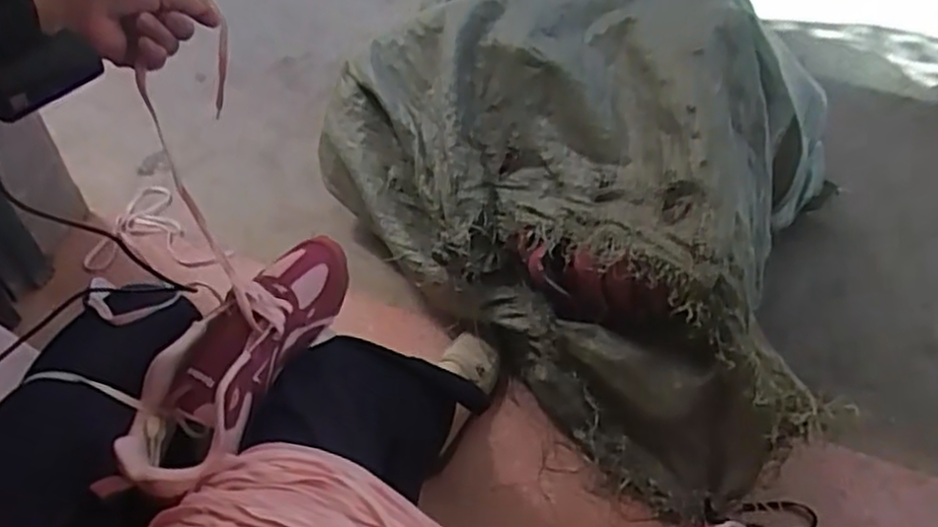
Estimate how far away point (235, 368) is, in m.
0.586
